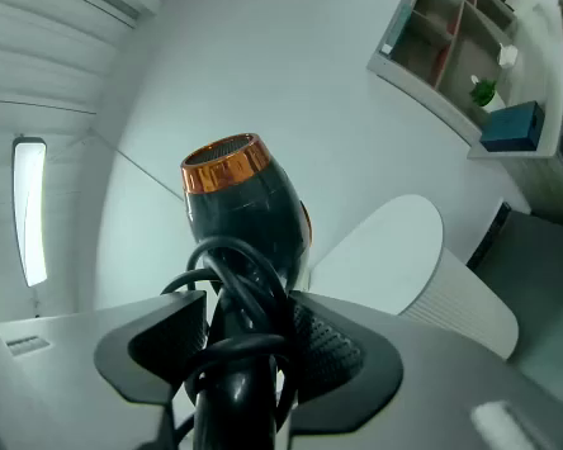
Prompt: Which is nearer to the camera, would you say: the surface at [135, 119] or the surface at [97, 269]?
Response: I'd say the surface at [135, 119].

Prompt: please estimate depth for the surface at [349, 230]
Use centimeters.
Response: It's 82.4 centimetres away.

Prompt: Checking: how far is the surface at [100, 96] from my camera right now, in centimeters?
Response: Estimated at 84.1 centimetres.

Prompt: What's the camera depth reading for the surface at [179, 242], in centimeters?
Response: It's roughly 103.1 centimetres from the lens.

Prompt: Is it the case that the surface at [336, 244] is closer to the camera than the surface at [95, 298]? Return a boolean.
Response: True

